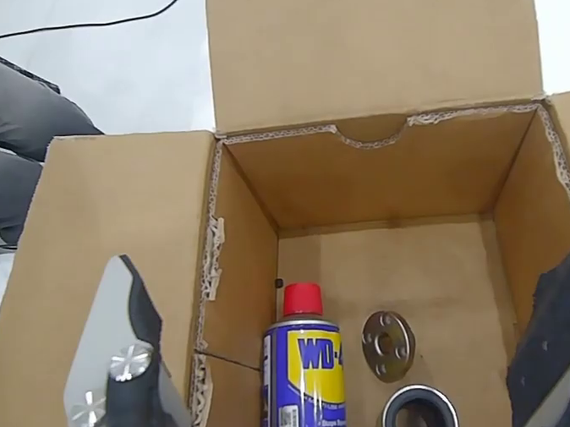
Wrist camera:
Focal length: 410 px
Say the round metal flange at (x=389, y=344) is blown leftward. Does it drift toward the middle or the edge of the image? the middle
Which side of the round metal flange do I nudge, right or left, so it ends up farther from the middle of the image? left
